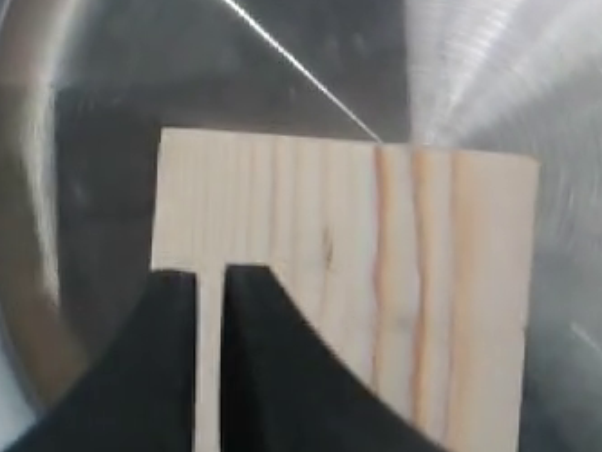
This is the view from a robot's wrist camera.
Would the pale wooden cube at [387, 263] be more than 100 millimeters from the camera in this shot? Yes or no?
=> yes
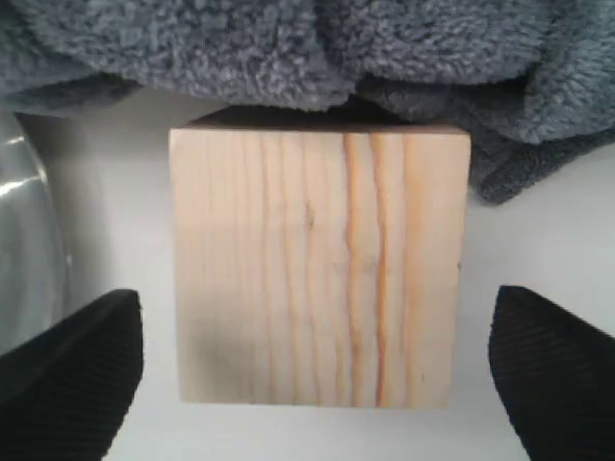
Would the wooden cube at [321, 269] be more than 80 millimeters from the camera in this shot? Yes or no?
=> yes
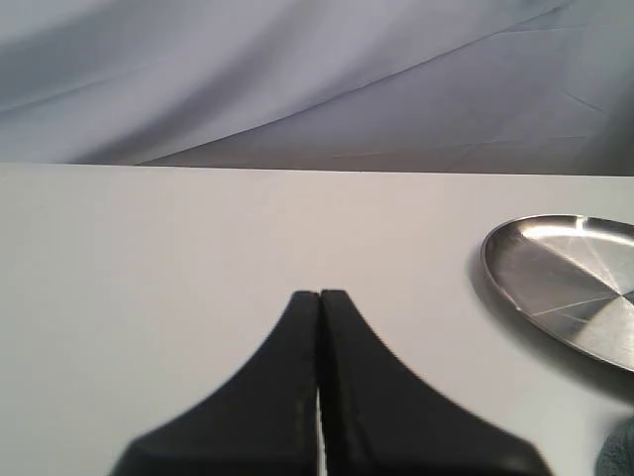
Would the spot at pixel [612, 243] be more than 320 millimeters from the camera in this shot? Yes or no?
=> yes
